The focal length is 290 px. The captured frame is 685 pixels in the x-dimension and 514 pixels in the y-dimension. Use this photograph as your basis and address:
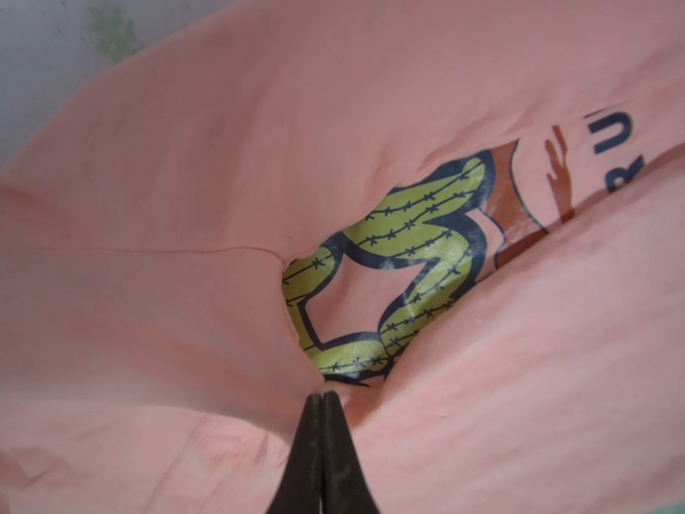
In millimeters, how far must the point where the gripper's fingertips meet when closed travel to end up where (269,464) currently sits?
80

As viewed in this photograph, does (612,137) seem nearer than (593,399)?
Yes

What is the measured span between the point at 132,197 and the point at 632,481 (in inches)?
10.63

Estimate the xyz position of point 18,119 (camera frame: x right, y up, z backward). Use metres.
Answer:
(-0.171, 0.068, -0.139)

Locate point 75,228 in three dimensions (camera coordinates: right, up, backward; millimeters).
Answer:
(-137, 14, -139)

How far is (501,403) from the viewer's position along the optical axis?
0.14 meters

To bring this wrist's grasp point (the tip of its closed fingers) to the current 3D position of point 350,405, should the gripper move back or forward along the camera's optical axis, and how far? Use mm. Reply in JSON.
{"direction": "forward", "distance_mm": 44}

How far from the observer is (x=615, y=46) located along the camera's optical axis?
0.367ft

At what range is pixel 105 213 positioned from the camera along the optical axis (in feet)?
0.45

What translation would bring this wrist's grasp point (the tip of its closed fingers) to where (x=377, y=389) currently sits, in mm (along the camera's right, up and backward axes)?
(24, -12, -49)

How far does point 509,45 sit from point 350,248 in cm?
9.8

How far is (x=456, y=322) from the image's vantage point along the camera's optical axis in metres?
0.12

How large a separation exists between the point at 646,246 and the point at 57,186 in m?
0.27

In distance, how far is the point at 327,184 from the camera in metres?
0.13

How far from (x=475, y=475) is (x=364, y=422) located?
0.07 metres

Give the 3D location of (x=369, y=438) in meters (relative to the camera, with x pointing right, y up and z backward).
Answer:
(0.013, -0.084, -0.146)

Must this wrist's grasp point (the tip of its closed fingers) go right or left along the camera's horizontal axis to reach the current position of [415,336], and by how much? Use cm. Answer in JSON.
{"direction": "right", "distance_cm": 4.0}

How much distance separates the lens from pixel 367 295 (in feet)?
0.45

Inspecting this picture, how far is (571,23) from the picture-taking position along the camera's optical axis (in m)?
0.11

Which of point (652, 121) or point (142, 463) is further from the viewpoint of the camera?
point (142, 463)

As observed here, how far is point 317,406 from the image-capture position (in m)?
0.09

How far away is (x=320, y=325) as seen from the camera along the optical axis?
142 millimetres

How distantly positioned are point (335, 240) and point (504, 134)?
8.1cm

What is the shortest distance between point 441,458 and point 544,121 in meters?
0.15
